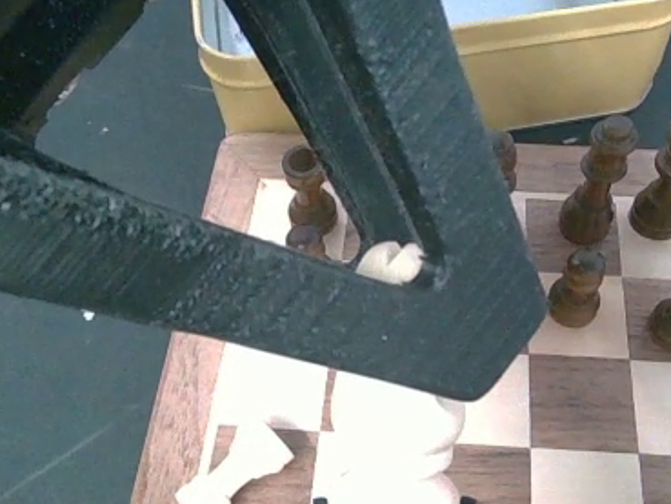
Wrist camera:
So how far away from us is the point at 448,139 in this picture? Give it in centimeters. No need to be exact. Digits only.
7
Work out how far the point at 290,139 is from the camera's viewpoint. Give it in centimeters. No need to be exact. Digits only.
27
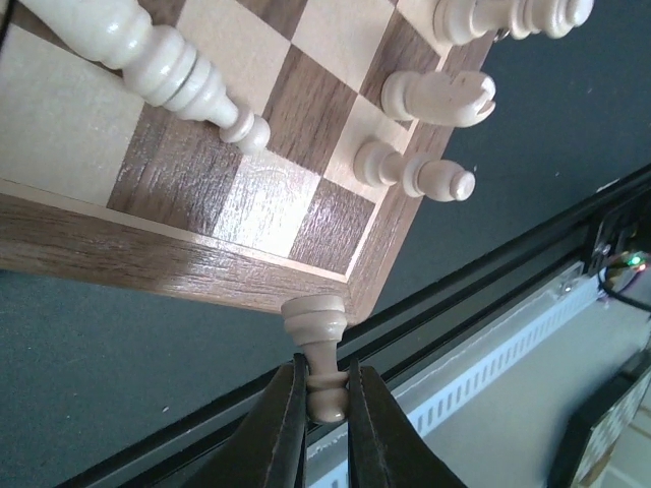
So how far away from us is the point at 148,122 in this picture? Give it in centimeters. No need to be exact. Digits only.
10
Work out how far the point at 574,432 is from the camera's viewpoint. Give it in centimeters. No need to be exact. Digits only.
58
